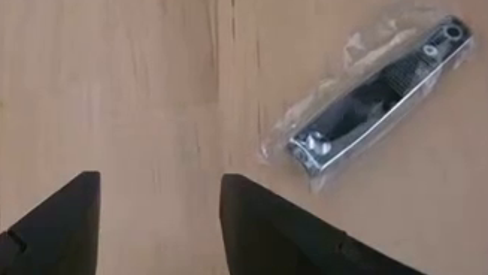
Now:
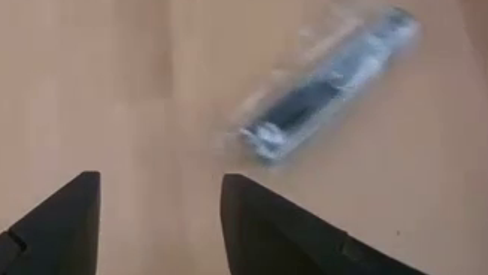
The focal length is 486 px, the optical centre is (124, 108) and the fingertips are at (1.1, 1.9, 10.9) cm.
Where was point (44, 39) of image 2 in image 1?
[87, 43]
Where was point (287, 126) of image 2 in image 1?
[333, 135]
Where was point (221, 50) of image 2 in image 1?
[267, 57]
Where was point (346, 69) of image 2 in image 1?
[398, 78]
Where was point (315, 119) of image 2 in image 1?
[362, 129]
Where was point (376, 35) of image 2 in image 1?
[430, 43]
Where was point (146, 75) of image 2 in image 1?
[190, 82]
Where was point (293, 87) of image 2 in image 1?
[341, 96]
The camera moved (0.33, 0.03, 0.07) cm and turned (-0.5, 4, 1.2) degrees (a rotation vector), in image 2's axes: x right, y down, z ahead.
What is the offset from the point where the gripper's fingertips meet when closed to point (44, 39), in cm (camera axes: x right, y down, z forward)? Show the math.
In image 1: (87, 43)
Lens distortion: small
Corrected for the turn = (87, 43) rotated by (0.5, -4, -1.2) degrees = (51, 39)
Shift in x = 51 - 44 = 7 px, too small to triangulate
Depth by eye ≈ 19.9 cm
Right of the camera = (x - centre x) · depth / focal length = (44 - 124) · 19.9 / 486 = -3.3 cm
Down from the camera = (y - centre y) · depth / focal length = (39 - 108) · 19.9 / 486 = -2.8 cm
From the fingertips = (right, down, depth) - fingertips = (-3.3, -2.8, 19.9) - (1.1, 1.9, 10.9) = (-4.4, -4.7, 9.0) cm
If I closed now, would that point be between the fingertips? no
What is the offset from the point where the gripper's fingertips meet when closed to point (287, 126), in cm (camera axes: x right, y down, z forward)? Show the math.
In image 1: (333, 135)
Lens distortion: small
Corrected for the turn = (333, 135) rotated by (0.5, -4, -1.2) degrees = (294, 126)
Shift in x = 294 - 287 = 7 px, too small to triangulate
Depth by eye ≈ 16.7 cm
Right of the camera = (x - centre x) · depth / focal length = (287 - 124) · 16.7 / 486 = 5.6 cm
Down from the camera = (y - centre y) · depth / focal length = (126 - 108) · 16.7 / 486 = 0.6 cm
From the fingertips = (right, down, depth) - fingertips = (5.6, 0.6, 16.7) - (1.1, 1.9, 10.9) = (4.5, -1.3, 5.8) cm
If I closed now, would that point be between the fingertips? no
